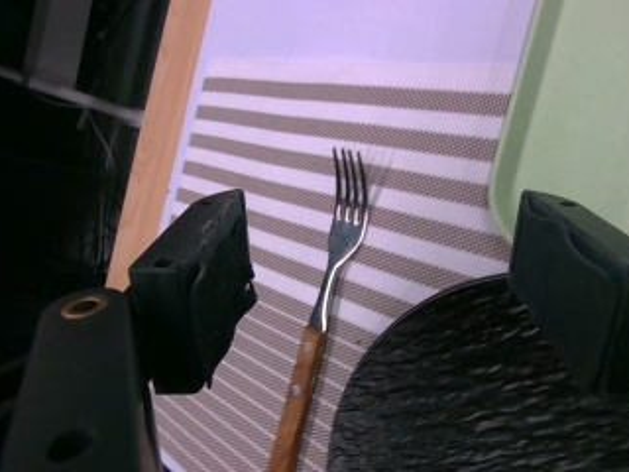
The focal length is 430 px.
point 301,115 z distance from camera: 11.1 inches
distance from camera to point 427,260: 8.6 inches
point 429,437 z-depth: 7.7 inches
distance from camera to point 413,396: 7.9 inches
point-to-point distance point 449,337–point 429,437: 1.9 inches
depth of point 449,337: 7.5 inches
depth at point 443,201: 8.5 inches
